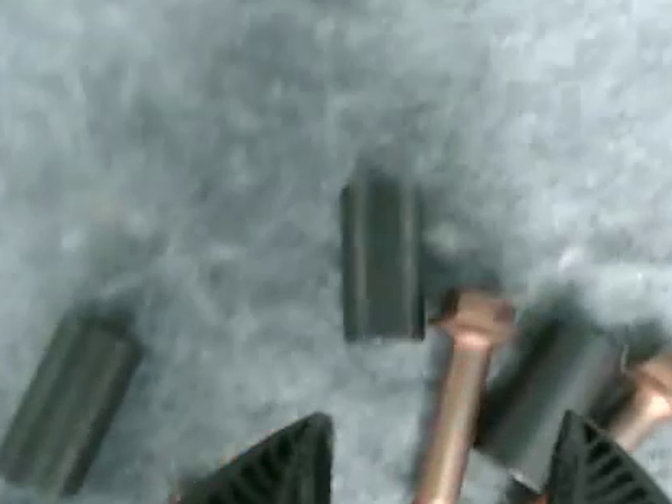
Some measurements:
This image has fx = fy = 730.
The z-distance from the camera to point (x=536, y=246) is 16.6cm.
The distance from the camera to the dark sleeve @ (x=554, y=384) is 15.0cm.
Relative to the camera, point (x=178, y=202) sits at a depth of 16.9cm.
Going straight from point (x=178, y=202) to the dark sleeve @ (x=554, y=384) covers 9.2cm.
The z-distance from the camera to point (x=269, y=111) is 17.2cm.
The camera is separated from point (x=375, y=470) by 16.0cm.
Point (x=43, y=350) is at a depth of 16.5cm.
